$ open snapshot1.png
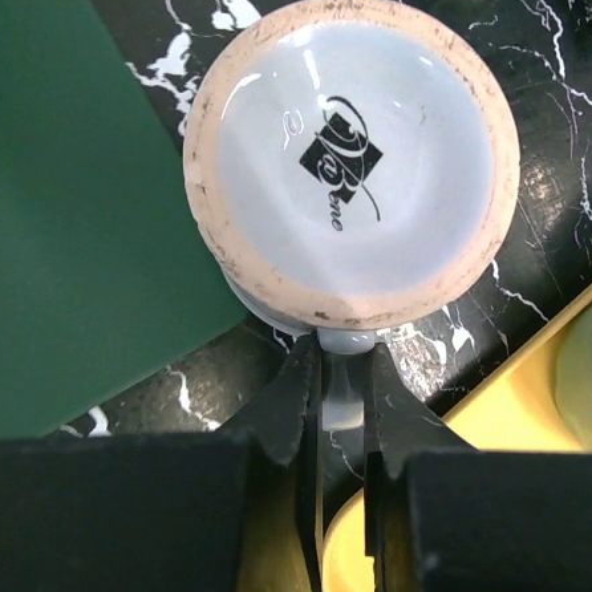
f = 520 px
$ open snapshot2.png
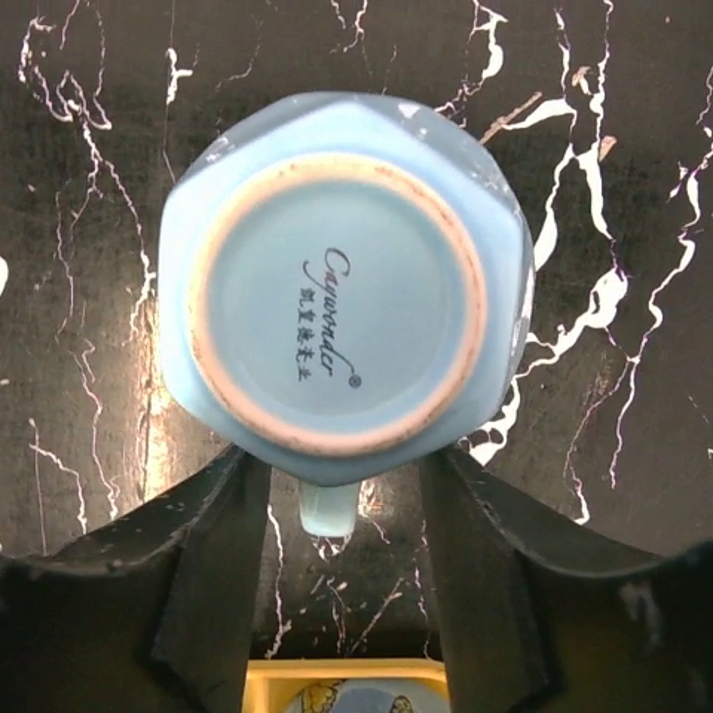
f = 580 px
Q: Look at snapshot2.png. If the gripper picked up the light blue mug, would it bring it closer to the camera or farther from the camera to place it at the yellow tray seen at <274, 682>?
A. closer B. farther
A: B
